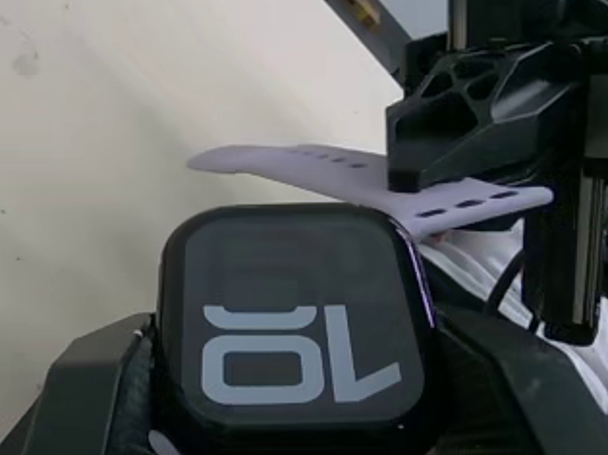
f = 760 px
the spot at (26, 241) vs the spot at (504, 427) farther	The spot at (26, 241).
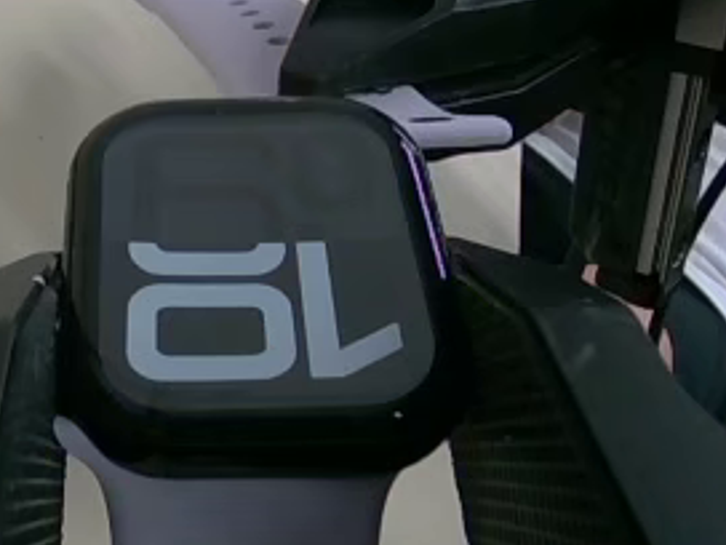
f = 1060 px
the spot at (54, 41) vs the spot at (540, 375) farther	The spot at (54, 41).
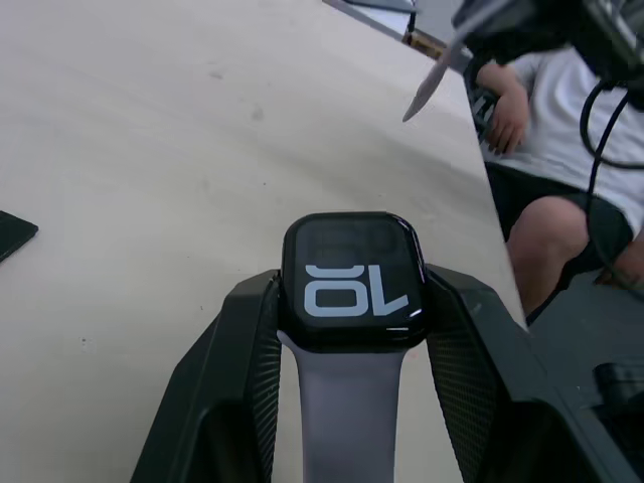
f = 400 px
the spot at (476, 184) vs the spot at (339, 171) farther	The spot at (476, 184).
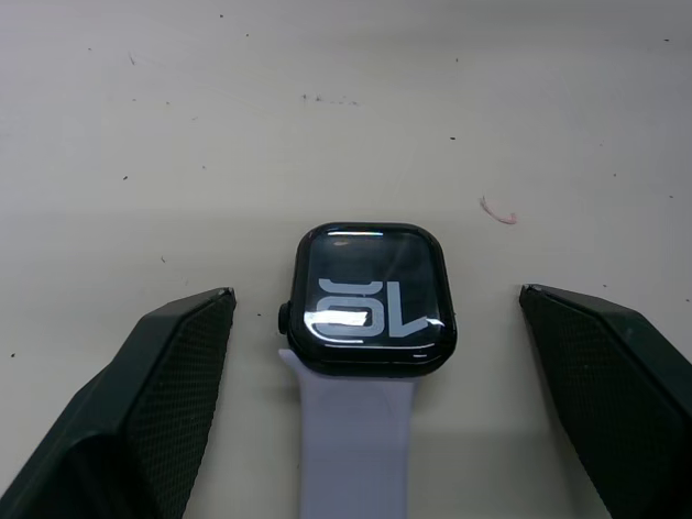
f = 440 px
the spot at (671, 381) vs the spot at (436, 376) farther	The spot at (436, 376).
